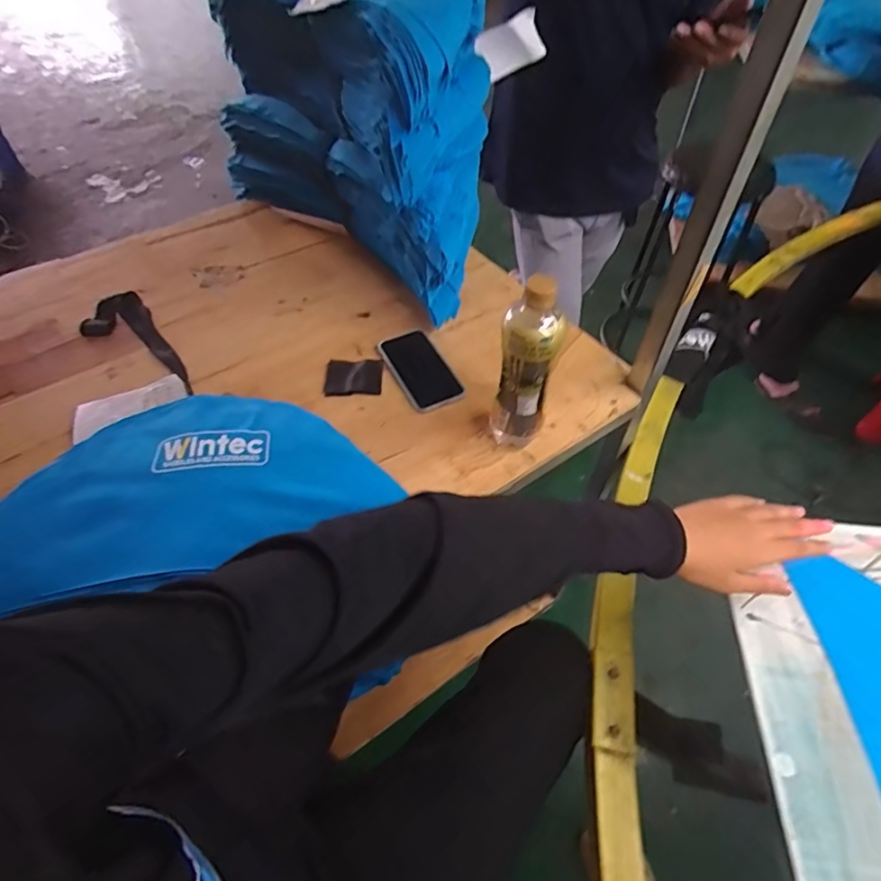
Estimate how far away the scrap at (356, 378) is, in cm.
72.0
